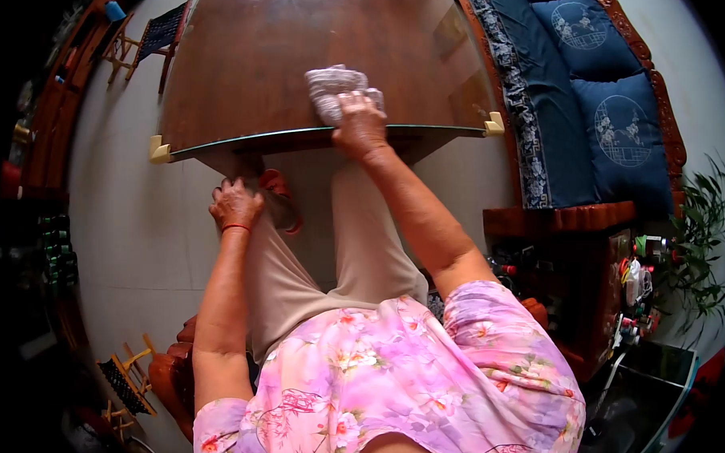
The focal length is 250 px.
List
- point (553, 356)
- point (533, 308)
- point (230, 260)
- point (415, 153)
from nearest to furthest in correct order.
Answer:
point (553, 356), point (230, 260), point (533, 308), point (415, 153)

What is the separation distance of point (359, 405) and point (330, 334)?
0.130 metres

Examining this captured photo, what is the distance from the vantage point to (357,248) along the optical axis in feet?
1.539

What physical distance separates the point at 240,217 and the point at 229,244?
5.2 cm

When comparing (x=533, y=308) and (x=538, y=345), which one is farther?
(x=533, y=308)

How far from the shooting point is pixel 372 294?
1.506 feet

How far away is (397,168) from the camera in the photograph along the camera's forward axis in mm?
348

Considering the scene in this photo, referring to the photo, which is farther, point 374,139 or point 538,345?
point 374,139

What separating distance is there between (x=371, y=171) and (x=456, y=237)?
0.153m

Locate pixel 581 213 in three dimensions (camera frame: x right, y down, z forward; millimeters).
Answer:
(676, -34, 534)

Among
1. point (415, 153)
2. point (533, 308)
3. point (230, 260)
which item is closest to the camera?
point (230, 260)

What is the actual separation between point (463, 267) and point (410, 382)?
163 millimetres

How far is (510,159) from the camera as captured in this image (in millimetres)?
844

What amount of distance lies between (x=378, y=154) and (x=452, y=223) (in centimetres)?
14.5

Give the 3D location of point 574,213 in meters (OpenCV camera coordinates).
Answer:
(0.668, -0.035, 0.564)

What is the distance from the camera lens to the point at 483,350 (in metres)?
0.205

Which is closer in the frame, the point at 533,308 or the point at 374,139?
the point at 374,139

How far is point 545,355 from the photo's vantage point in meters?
0.156

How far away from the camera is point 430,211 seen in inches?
12.84

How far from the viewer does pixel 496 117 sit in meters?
0.489

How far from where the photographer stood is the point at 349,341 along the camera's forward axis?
13.03 inches

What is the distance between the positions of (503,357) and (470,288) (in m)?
0.100

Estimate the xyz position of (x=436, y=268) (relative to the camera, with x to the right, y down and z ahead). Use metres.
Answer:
(0.103, 0.060, 0.333)
